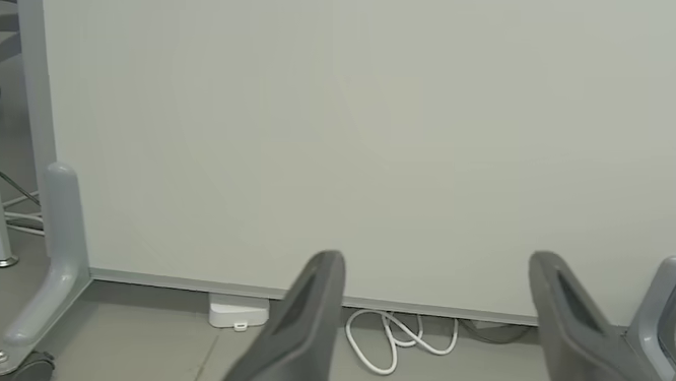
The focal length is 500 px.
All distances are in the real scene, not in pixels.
**Measure the straight-line distance from the point at (171, 22) to the point at (513, 138).**
46.8 cm.

**What's the depth to the point at (334, 197)?**
76.2 cm.

**depth of the point at (527, 223)**
75.0 cm.

**From this vantage point, how far off is the point at (513, 138)?**
69.5 cm.

**camera to the point at (140, 225) distance pls**
81.0 cm.

**From the camera, how far is the point at (346, 200)?**
76.1 cm.

**camera to the point at (171, 22) distance pls**
68.1 cm.

